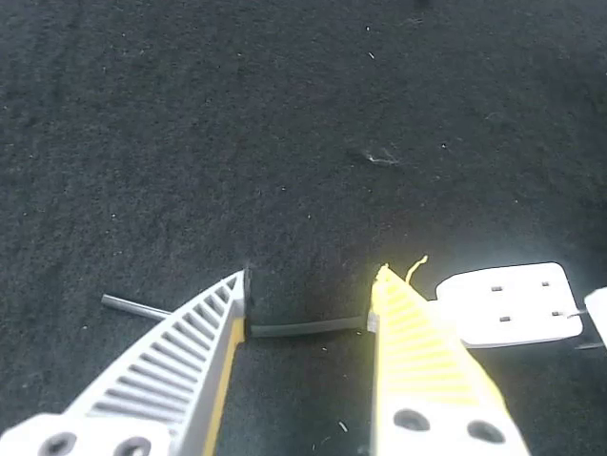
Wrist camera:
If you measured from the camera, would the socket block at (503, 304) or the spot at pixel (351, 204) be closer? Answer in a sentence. Comparing how far the socket block at (503, 304) and the spot at pixel (351, 204) are from the camera, the nearer is the socket block at (503, 304).
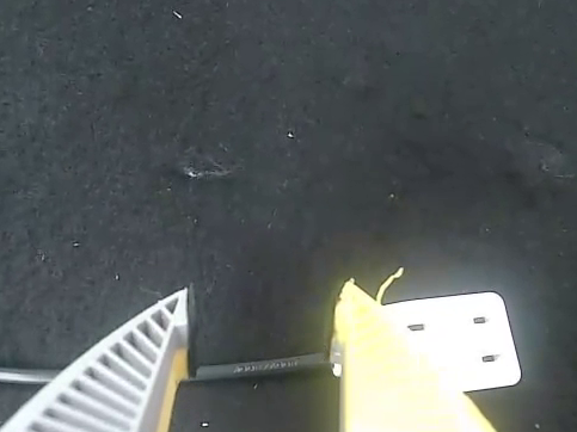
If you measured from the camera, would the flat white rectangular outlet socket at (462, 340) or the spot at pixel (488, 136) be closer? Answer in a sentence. Comparing how far the flat white rectangular outlet socket at (462, 340) and the spot at pixel (488, 136) are from the camera, the nearer is the flat white rectangular outlet socket at (462, 340).
